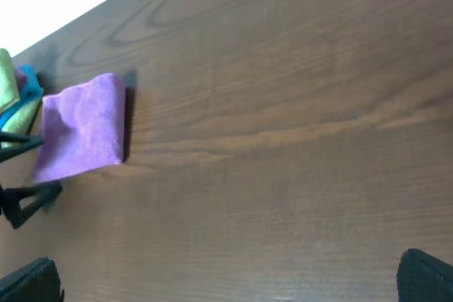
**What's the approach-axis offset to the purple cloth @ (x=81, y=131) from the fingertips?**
36.8 cm

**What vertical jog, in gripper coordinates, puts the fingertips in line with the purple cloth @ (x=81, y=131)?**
Down: 9.8 cm

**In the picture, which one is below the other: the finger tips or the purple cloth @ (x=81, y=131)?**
The finger tips

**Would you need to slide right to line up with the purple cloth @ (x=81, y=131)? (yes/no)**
No

